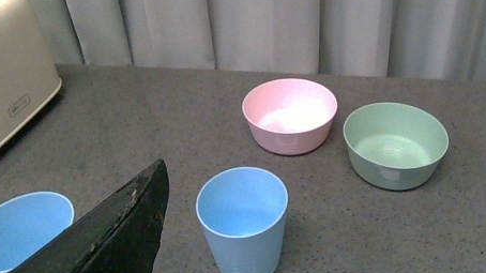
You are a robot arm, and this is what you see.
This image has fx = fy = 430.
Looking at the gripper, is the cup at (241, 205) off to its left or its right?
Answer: left
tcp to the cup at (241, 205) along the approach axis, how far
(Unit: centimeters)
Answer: 21.3
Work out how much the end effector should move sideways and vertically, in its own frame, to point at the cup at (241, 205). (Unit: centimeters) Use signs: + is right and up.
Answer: (-6.5, -24.0)
